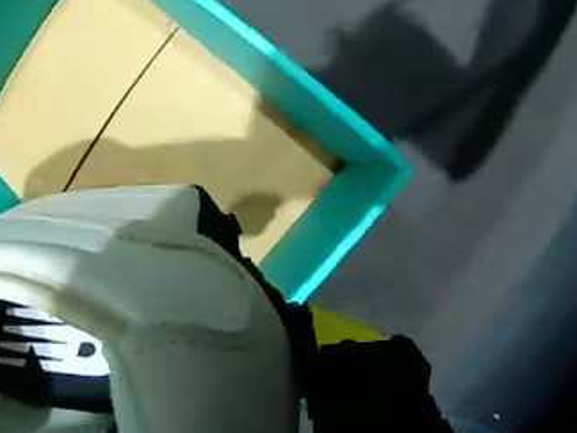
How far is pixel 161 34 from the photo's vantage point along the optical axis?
323 millimetres

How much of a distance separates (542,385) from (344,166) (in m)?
1.93

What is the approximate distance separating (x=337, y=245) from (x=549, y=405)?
2186 mm

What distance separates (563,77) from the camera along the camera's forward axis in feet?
1.17

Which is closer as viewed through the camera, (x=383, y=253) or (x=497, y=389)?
(x=383, y=253)

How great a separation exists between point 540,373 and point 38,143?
2.07 metres

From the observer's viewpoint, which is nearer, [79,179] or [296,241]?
[296,241]

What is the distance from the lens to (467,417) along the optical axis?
1.48 meters

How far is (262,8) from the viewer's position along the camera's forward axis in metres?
0.33

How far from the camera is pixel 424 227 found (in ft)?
1.28

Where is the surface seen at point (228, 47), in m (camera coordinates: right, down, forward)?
(-0.045, -0.124, 0.258)

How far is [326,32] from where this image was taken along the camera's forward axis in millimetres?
338

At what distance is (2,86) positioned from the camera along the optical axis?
32.1 centimetres

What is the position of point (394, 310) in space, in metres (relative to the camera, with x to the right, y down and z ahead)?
(0.120, 0.111, 0.414)

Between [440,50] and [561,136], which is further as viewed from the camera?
[561,136]

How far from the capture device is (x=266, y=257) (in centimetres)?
37.6

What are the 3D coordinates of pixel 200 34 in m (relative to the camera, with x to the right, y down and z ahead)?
(-0.078, -0.156, 0.295)

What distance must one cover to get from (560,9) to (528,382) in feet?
5.82

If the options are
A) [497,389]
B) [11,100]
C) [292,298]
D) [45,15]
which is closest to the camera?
[292,298]

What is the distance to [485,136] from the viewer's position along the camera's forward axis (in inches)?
14.57

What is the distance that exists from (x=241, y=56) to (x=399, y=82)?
17.5cm

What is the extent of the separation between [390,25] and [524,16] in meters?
0.18

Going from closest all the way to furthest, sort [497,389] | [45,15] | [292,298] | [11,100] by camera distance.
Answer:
[292,298]
[45,15]
[11,100]
[497,389]
